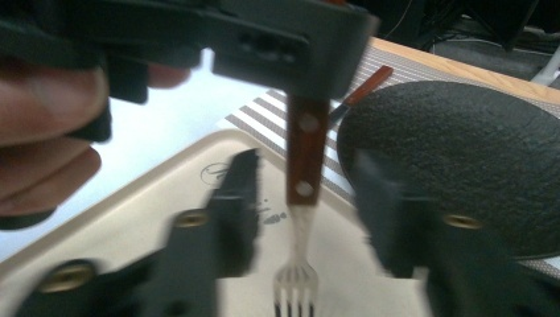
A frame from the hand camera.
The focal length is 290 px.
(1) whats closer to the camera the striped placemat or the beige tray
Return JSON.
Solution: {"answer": "beige tray"}
